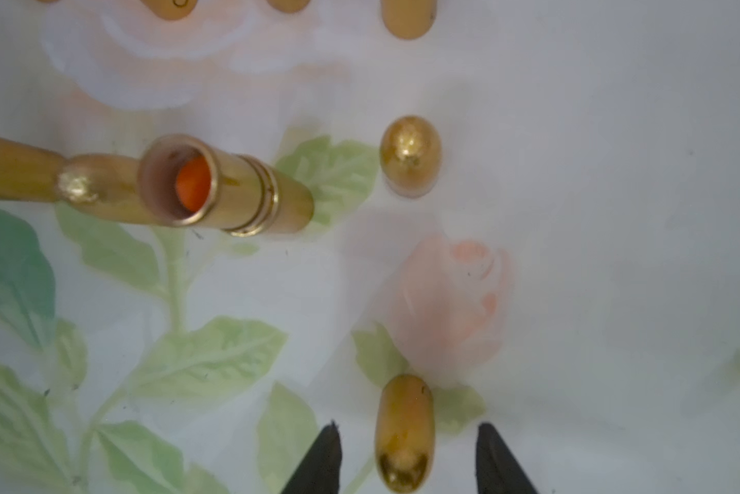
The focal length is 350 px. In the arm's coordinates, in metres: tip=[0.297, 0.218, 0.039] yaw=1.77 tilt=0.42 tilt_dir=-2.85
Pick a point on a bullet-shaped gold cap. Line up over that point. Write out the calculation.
Bullet-shaped gold cap: at (404, 426)
Going straight down, the gripper lands at: (409, 438)
Gap right in the picture ≈ -0.002 m
Gap up in the picture ≈ 0.001 m
Picture right, in the arm's axes = (cos(yaw), sin(yaw)) = (cos(1.77), sin(1.77)) = (-0.198, 0.980)
Picture up, in the arm's axes = (-sin(yaw), cos(yaw)) = (-0.980, -0.198)
Move = gap right * picture right + gap up * picture up = -0.002 * (-0.198, 0.980) + 0.001 * (-0.980, -0.198) = (-0.001, -0.002) m
Goal = tip + move = (0.297, 0.218) + (-0.001, -0.002) = (0.296, 0.216) m
Distance to move = sqrt((-0.001)^2 + (-0.002)^2) = 0.002 m
Lined up before moving (within 0.02 m)? 0.002 < 0.02, so yes
